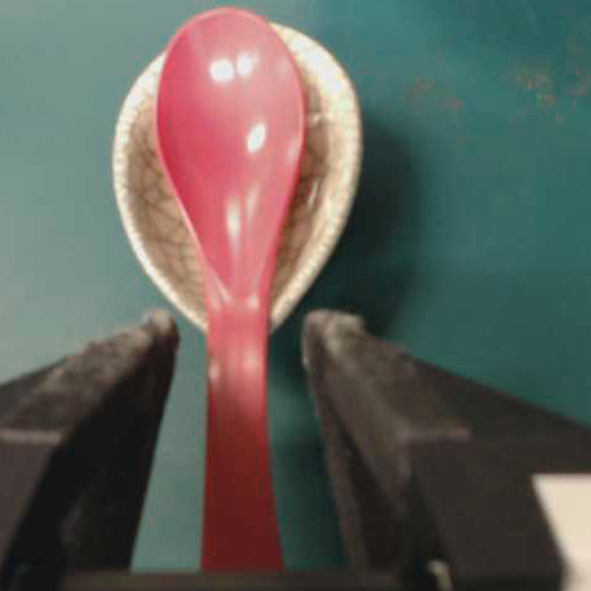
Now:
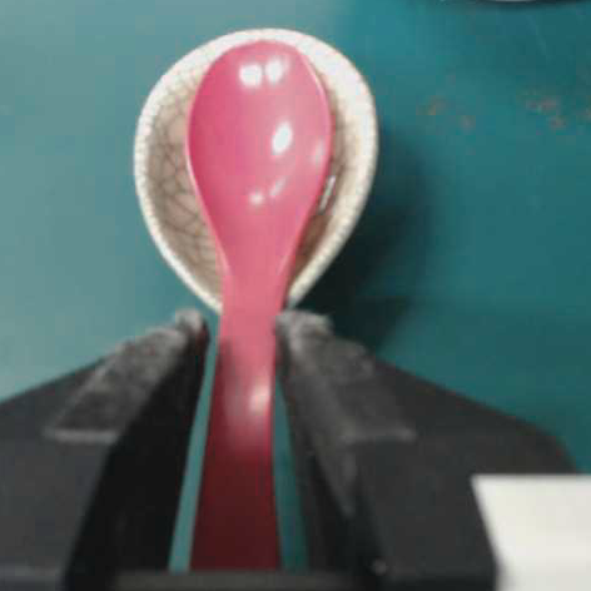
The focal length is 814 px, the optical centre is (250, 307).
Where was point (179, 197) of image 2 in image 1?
[162, 204]
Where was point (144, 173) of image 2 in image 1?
[124, 185]
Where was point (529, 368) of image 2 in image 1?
[524, 365]
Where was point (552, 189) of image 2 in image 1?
[544, 172]
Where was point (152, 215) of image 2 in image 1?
[134, 230]
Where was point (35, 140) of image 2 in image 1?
[14, 145]
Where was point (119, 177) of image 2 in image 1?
[102, 180]
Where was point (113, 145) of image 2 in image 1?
[93, 147]
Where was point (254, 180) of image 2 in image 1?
[232, 187]
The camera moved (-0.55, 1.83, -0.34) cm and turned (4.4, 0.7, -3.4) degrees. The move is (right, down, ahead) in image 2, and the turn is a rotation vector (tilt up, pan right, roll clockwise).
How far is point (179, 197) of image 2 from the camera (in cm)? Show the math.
Match in image 1: (162, 204)
Lens distortion: small
With the camera's turn undone = (162, 204) rotated by (-4.4, -0.7, 3.4) degrees = (157, 262)
Parallax in y = 262 - 197 = 65 px
Pixels from centre = 262 - 307 = -45 px
Depth = (focal length · move down - pixels from centre · move ahead) / parallax = (814 · 1.83 - (-45) · (-0.34)) / 65 = (1489.62 - 15.3) / 65 = 1474.32 / 65 = 22.7 cm
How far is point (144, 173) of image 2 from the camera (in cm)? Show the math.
Match in image 1: (124, 185)
Lens distortion: small
With the camera's turn undone = (124, 185) rotated by (-4.4, -0.7, 3.4) degrees = (121, 241)
Parallax in y = 241 - 173 = 68 px
Pixels from centre = 241 - 307 = -66 px
Depth = (focal length · move down - pixels from centre · move ahead) / parallax = (814 · 1.83 - (-66) · (-0.34)) / 68 = (1489.62 - 22.44) / 68 = 1467.18 / 68 = 21.6 cm
